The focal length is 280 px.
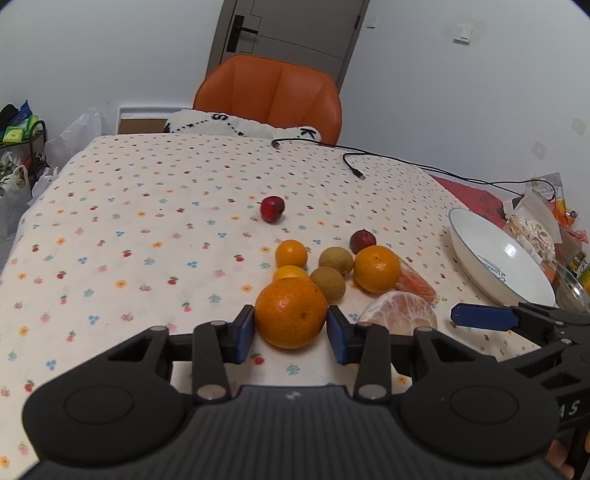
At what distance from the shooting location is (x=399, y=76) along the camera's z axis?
1.18 metres

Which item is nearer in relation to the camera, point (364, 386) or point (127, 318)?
point (364, 386)

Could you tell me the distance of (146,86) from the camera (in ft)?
3.94

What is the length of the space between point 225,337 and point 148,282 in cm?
9.6

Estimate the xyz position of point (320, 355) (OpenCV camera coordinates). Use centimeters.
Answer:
(1.7, 6.8, 16.3)

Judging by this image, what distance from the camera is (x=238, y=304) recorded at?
17.8cm

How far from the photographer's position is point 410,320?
0.609 ft

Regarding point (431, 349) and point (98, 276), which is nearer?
point (431, 349)

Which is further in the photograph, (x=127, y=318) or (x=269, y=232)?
(x=269, y=232)

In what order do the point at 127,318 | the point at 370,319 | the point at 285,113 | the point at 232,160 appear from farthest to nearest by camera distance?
the point at 285,113, the point at 232,160, the point at 370,319, the point at 127,318

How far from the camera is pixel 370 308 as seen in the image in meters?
0.18

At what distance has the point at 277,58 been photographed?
136.5cm

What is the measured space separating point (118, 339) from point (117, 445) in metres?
0.12

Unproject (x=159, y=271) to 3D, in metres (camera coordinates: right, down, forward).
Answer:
(-0.095, 0.017, 0.178)

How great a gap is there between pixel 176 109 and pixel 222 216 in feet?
4.85

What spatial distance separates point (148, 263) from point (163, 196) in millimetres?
98

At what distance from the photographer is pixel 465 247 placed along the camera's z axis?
0.855ft

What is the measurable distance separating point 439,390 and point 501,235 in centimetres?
43.5

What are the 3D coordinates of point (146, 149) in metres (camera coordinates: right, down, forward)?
(-0.208, -0.138, 0.331)

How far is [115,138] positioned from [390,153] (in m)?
1.30

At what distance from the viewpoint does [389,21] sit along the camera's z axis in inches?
44.53

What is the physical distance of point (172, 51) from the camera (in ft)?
3.69

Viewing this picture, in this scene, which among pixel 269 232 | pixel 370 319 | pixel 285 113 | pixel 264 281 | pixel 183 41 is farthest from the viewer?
pixel 183 41
